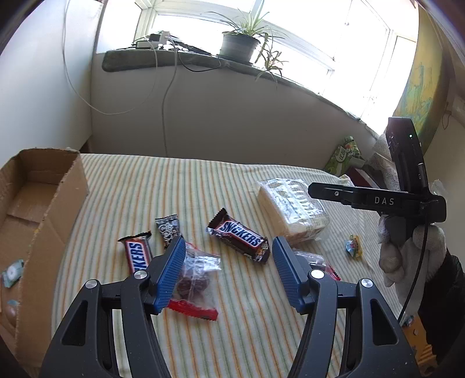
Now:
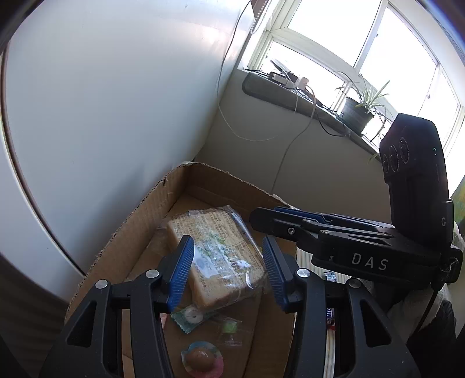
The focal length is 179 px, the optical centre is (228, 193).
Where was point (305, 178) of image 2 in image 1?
[196, 129]
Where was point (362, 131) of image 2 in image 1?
[250, 59]
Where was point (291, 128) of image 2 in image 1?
[159, 84]
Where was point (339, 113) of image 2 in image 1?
[218, 52]
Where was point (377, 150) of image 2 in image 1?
[275, 73]
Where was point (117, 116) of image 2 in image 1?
out of view
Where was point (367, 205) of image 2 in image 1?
[288, 137]
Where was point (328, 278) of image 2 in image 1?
[163, 225]
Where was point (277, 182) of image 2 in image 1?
[169, 143]
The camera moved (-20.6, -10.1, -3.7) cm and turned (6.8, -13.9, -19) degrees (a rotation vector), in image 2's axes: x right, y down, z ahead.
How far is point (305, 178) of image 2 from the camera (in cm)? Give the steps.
In image 1: (196, 129)
Lens distortion: too large to triangulate
Depth ≈ 67.2 cm
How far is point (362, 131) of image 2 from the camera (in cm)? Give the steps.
In image 1: (250, 59)
Lens distortion: too large to triangulate
Depth ≈ 55.8 cm
